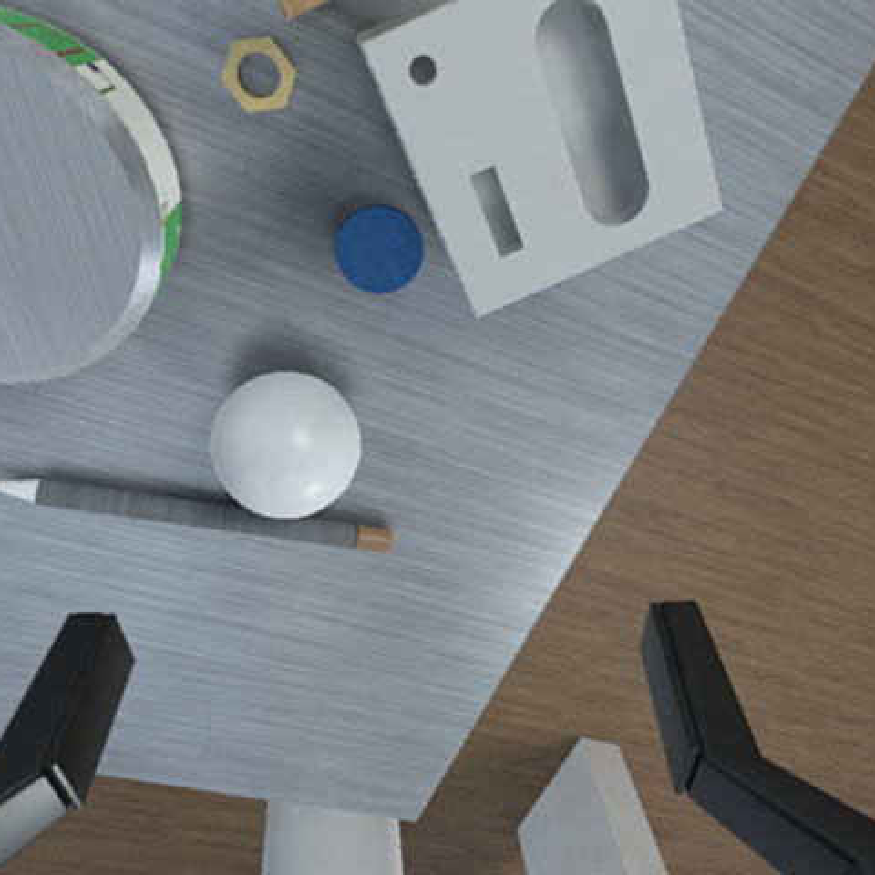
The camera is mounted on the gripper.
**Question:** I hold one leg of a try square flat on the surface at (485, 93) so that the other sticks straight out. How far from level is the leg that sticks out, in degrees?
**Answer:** 90°

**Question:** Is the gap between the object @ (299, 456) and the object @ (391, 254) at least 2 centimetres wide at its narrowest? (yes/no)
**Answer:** yes

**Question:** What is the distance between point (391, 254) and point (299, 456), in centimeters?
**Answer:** 6 centimetres

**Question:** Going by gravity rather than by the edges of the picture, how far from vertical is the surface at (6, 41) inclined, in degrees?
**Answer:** 45°

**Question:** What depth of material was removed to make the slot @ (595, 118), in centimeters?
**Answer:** 1 centimetre

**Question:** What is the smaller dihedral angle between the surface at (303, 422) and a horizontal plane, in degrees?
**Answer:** 49°

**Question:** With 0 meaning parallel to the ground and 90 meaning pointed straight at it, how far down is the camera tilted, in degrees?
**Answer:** 60°

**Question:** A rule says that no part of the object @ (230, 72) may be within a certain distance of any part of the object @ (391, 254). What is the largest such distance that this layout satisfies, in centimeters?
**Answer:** 3 centimetres

